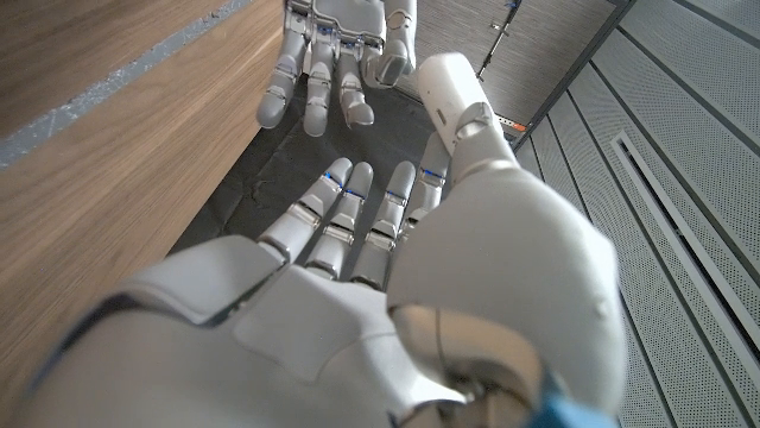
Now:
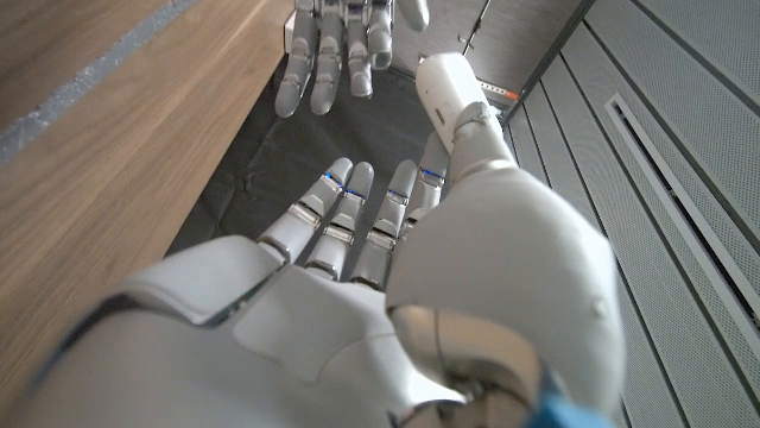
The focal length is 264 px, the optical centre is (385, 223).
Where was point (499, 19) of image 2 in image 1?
[508, 56]
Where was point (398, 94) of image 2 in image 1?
[408, 118]
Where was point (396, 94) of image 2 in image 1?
[405, 118]
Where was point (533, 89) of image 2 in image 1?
[540, 123]
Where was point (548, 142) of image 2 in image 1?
[553, 174]
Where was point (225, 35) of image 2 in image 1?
[247, 51]
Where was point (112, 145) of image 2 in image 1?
[132, 142]
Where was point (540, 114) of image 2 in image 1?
[547, 146]
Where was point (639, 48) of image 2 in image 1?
[644, 90]
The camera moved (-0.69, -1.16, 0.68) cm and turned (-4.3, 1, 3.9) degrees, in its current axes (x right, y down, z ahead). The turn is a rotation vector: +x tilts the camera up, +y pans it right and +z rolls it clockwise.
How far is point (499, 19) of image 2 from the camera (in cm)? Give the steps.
Same point in image 1: (508, 56)
Lens distortion: small, but non-square pixels can throw off triangulation
Estimated depth ~ 170.2 cm
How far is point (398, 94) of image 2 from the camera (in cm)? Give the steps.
Same point in image 1: (408, 118)
Lens distortion: small, but non-square pixels can throw off triangulation
Estimated depth ~ 98.7 cm
